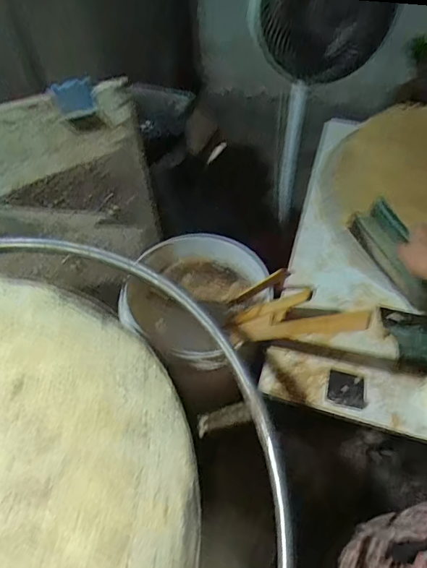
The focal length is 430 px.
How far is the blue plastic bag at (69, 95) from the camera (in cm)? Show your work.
Opposite edges: (48, 92), (92, 83)
Physical span: about 8.0 cm
Apparent span = sqrt((92 - 48)^2 + (92 - 83)^2) = 45 px
Distance from the camera = focal length * physical span / apparent span = 430 * 8.0 / 45 = 76.4 cm
